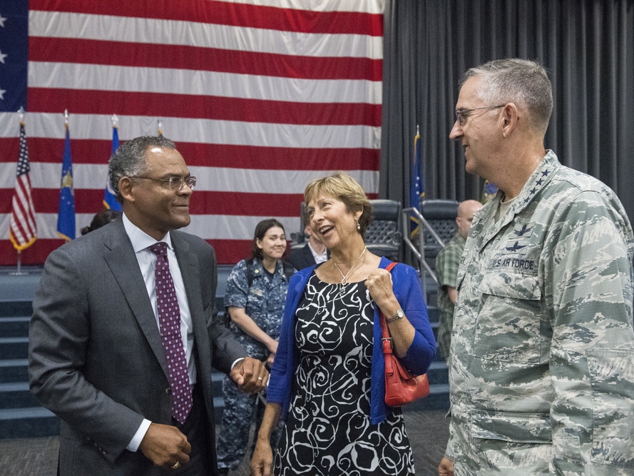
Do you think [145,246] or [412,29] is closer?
[145,246]

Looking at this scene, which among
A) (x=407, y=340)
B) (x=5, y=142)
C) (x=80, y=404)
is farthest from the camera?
(x=5, y=142)

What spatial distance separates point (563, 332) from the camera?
108cm

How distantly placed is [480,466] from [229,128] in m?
7.66

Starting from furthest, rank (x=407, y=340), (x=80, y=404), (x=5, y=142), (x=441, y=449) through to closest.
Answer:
(x=5, y=142), (x=441, y=449), (x=407, y=340), (x=80, y=404)

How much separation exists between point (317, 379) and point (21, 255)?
6790 millimetres

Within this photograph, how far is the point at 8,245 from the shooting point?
7831 millimetres

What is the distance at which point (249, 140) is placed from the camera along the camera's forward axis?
28.2ft

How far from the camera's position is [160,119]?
8251 mm

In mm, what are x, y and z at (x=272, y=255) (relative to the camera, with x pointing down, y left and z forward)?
(105, 260, 3869)

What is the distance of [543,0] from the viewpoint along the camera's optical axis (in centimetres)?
957

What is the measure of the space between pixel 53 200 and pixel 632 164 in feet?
27.0

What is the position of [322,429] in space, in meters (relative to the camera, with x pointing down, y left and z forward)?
(0.57, -0.02, 1.96)

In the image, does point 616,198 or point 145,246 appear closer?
point 616,198

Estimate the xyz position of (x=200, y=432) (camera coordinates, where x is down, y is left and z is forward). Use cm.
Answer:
(56, 33, 188)

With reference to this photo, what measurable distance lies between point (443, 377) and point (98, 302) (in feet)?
13.5

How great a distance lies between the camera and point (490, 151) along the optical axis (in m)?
1.27

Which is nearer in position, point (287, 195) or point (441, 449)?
point (441, 449)

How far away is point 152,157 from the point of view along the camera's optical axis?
1.83 metres

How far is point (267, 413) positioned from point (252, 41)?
7283 millimetres

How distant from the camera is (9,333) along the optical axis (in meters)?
5.24

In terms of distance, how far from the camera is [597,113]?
380 inches

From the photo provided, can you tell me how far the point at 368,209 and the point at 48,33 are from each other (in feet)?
22.8
